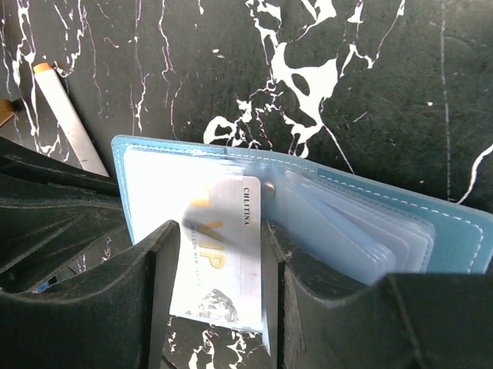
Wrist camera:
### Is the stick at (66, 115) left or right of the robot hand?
Left.

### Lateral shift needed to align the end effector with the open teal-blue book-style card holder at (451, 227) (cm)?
7.8 centimetres to the right.

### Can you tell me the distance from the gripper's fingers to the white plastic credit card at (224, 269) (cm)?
Around 2.5 centimetres.

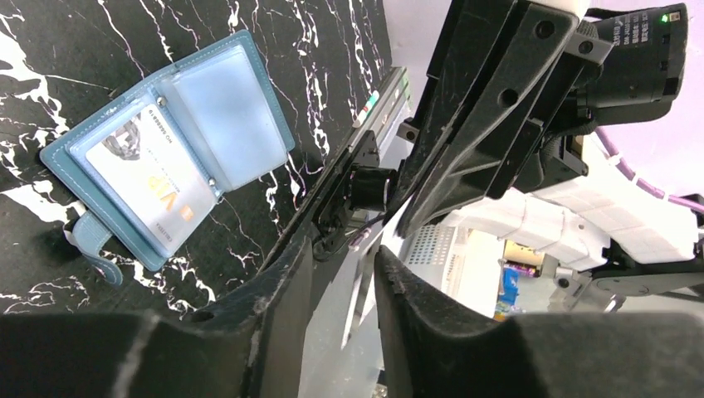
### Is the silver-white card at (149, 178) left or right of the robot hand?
Left.

